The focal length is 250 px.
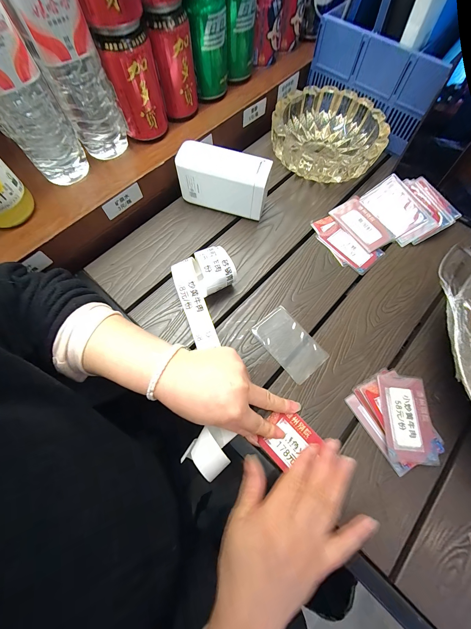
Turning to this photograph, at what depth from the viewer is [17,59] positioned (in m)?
0.252

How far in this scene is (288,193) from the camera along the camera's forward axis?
1.392 ft

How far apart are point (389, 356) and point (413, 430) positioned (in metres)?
0.087

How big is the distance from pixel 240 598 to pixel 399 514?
0.176 m

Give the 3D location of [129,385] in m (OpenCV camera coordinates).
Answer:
(-0.108, 0.072, 0.254)

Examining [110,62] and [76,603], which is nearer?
[76,603]

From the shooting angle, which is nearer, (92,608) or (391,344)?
(92,608)

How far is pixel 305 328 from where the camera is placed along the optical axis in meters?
0.335

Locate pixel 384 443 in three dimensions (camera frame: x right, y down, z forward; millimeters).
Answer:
(163, 141, 273)

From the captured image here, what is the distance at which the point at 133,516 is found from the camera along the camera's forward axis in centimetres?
20.5

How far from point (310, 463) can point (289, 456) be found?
0.099ft

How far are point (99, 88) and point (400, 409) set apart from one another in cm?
52.3

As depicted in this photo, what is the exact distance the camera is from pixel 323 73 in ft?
1.453

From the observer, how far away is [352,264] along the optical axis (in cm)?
37.2

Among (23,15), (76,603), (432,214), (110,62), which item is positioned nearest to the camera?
(76,603)

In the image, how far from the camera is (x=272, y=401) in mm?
268

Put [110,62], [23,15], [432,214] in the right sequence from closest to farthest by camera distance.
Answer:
[23,15] → [110,62] → [432,214]

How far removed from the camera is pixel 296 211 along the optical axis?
411 millimetres

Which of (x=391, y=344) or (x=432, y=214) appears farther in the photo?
(x=432, y=214)

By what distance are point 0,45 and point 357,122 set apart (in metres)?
0.495

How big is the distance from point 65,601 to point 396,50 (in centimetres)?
66.7

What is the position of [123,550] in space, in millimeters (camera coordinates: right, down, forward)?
(-81, 171, 182)

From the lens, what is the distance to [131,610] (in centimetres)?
16.5
